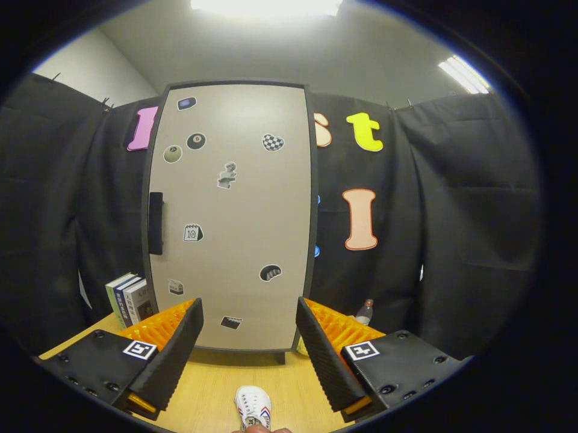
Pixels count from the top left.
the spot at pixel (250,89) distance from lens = 0.39 m.
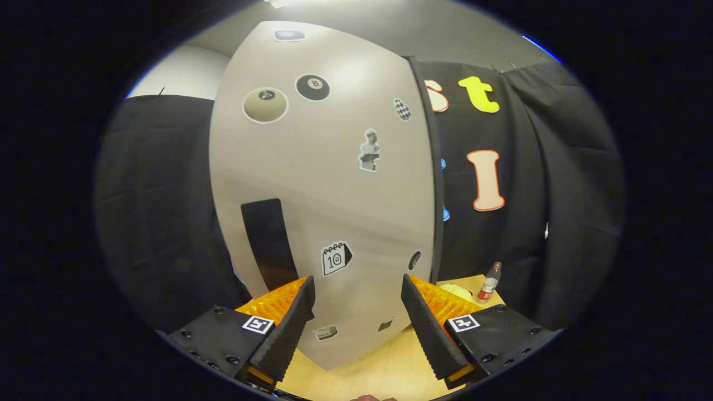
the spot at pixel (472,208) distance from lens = 0.71 m.
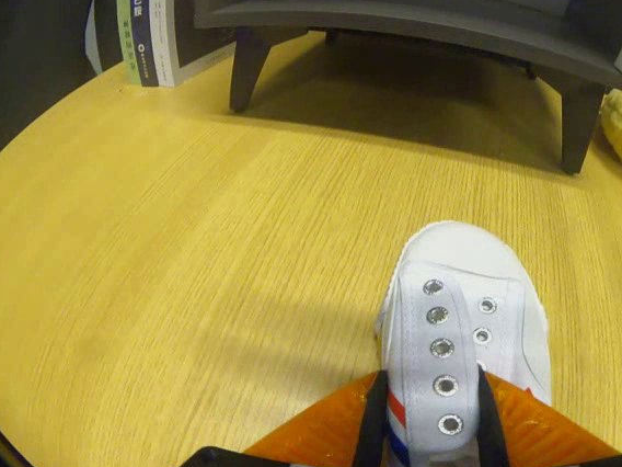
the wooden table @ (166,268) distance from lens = 0.22 m.
